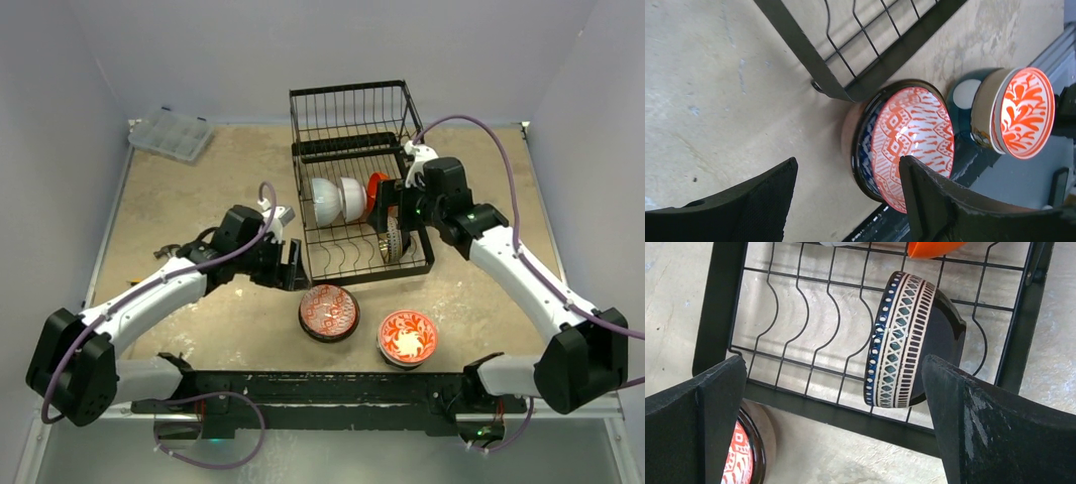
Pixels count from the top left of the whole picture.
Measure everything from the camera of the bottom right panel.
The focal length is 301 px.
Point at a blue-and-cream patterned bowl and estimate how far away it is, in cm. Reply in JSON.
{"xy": [905, 343], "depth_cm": 19.4}
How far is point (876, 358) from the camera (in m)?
0.20
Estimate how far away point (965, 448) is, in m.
0.10
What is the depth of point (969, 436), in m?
0.10
